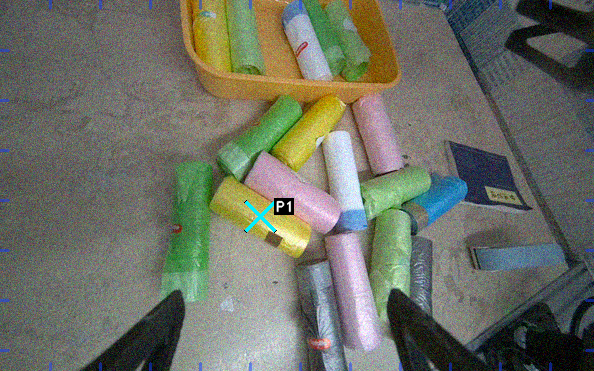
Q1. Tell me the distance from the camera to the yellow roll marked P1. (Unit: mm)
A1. That's 249 mm.

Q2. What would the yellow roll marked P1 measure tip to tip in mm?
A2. around 125 mm

